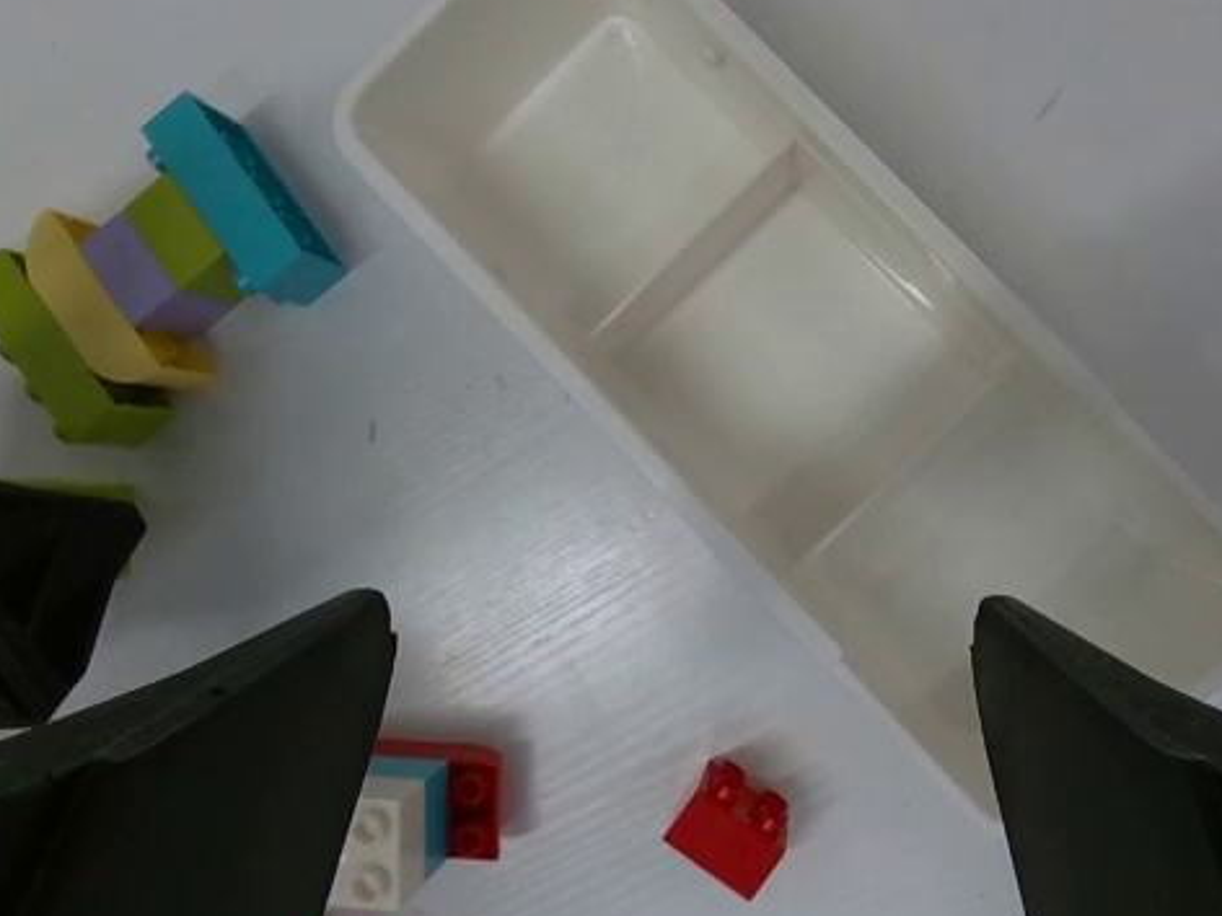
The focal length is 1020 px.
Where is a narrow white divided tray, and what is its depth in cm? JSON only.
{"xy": [853, 407], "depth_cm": 31.5}
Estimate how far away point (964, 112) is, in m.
0.313
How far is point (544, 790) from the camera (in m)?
0.332
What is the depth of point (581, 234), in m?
0.322
